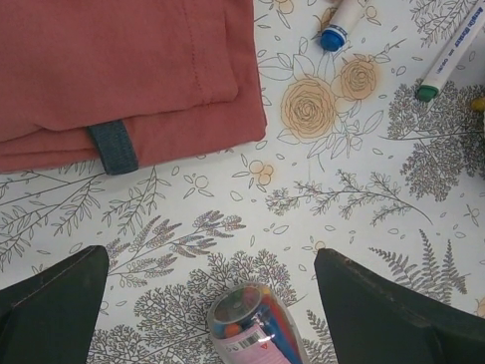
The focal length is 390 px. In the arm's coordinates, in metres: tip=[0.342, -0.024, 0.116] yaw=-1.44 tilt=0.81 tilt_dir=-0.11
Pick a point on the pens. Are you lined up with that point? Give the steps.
Pens: pixel (350, 11)
Going straight down, the gripper lands at: (174, 222)
Gap right in the picture: about 0.106 m
Gap up in the picture: about 0.129 m
Picture right, in the arm's axes = (cos(yaw), sin(yaw)) = (cos(-1.44), sin(-1.44)) = (0.130, -0.991)
Picture up, in the arm's axes = (-sin(yaw), cos(yaw)) = (0.991, 0.130)
Move = gap right * picture right + gap up * picture up = 0.106 * (0.130, -0.991) + 0.129 * (0.991, 0.130) = (0.142, -0.088) m
Target = tip + move = (0.342, -0.024) + (0.142, -0.088) = (0.484, -0.112) m
Distance to move = sqrt(0.142^2 + (-0.088)^2) = 0.167 m
Lined up (within 0.02 m)? 0.167 >= 0.02, so no
